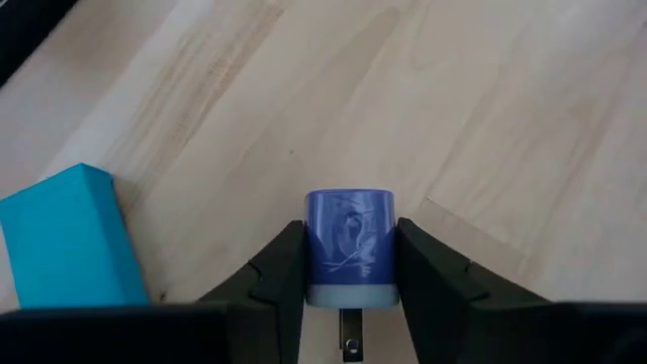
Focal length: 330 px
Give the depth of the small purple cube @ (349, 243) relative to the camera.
~91 mm

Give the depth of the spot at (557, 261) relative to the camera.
~116 mm

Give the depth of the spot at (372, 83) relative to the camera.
~134 mm

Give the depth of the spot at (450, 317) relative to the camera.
~65 mm

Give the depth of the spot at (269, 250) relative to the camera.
~82 mm

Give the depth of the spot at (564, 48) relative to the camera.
~133 mm

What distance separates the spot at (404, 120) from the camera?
~130 mm

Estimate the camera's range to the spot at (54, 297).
~107 mm

